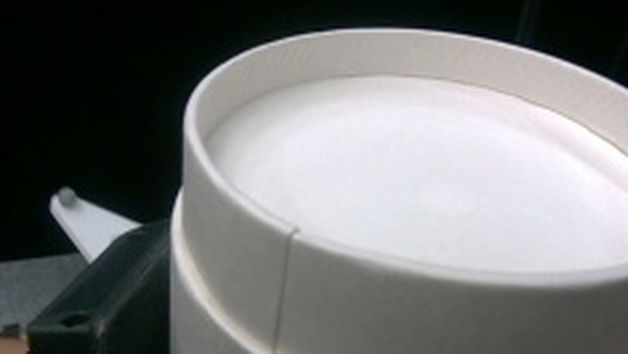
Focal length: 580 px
Prompt: the depth at the point at (x=278, y=22)? Answer in a sentence.
Response: The depth at the point at (x=278, y=22) is 119.3 cm.

Prompt: camera to the point at (x=302, y=137) distance pls
Answer in a sentence.
Response: The estimated depth of the point at (x=302, y=137) from the camera is 8.1 cm.

Prompt: i need the depth for the point at (x=278, y=54)
Answer in a sentence.
Response: The point at (x=278, y=54) is at a depth of 8.9 cm.

Prompt: distance the point at (x=278, y=54) and the point at (x=251, y=102)
Answer in a sentence.
Response: The actual distance between the point at (x=278, y=54) and the point at (x=251, y=102) is close to 0.9 cm.

Prompt: Depth estimate for the point at (x=341, y=65), please. Answer in a sentence.
Response: Judging by eye, the point at (x=341, y=65) is 9.5 cm from the camera.

Prompt: which one closer to camera, the point at (x=145, y=192) or the point at (x=251, y=102)? Answer in a sentence.
Response: Of the point at (x=145, y=192) and the point at (x=251, y=102), nearest the camera position is the point at (x=251, y=102).

